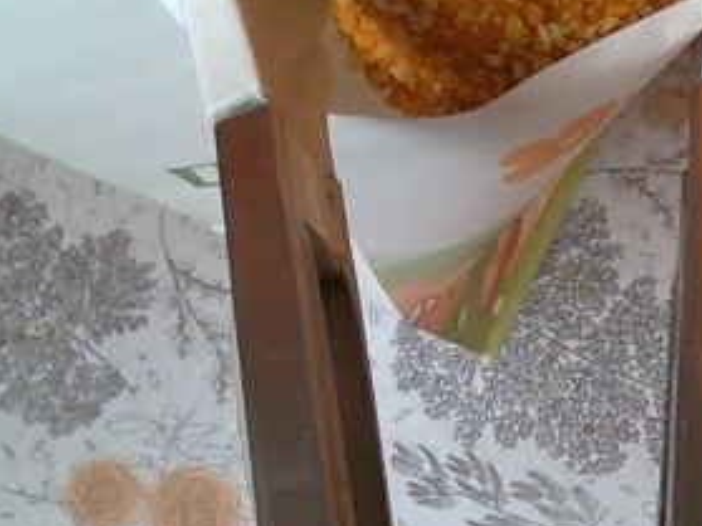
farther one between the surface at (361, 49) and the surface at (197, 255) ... the surface at (197, 255)
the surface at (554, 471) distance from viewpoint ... 36.0 centimeters
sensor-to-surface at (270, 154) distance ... 9.5 centimeters
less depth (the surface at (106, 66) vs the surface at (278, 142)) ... the surface at (278, 142)
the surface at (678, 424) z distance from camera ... 7.9 centimeters
